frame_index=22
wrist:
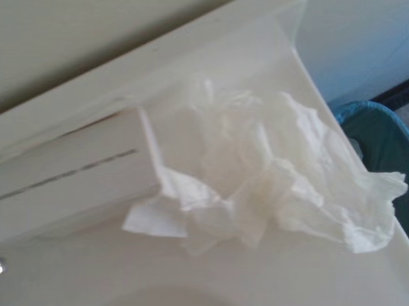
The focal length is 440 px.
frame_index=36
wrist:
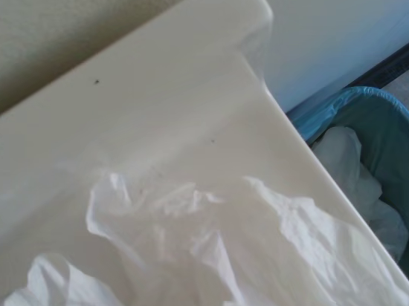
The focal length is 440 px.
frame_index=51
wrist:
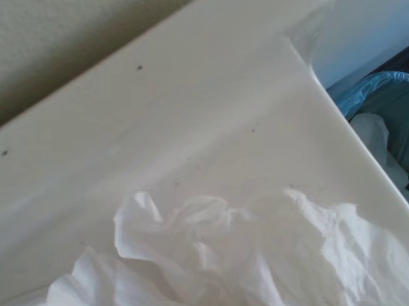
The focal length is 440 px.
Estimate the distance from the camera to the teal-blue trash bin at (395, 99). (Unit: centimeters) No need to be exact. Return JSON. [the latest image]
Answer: {"value_cm": 67}
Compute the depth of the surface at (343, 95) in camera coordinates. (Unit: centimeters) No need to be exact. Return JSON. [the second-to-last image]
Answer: {"value_cm": 64}
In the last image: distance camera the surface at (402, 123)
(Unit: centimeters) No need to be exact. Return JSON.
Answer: {"value_cm": 71}
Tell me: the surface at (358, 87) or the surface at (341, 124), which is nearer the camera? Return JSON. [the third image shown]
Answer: {"value": "surface at (341, 124)"}
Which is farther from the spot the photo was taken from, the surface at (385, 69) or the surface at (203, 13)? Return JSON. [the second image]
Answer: {"value": "surface at (385, 69)"}
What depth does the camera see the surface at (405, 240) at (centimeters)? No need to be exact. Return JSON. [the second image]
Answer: {"value_cm": 84}
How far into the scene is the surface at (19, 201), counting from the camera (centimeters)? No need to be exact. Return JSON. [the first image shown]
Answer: {"value_cm": 25}
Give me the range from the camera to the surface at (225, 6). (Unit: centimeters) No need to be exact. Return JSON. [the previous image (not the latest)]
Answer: {"value_cm": 13}
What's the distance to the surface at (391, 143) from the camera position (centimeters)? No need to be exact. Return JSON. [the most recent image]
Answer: {"value_cm": 78}
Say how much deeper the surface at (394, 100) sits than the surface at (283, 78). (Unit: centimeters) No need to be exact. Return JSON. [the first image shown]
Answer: {"value_cm": 86}
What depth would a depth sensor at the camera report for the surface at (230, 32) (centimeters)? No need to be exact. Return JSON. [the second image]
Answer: {"value_cm": 13}
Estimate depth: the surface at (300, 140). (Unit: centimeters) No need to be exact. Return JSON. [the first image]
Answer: {"value_cm": 27}
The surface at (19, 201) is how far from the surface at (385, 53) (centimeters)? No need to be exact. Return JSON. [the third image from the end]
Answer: {"value_cm": 57}
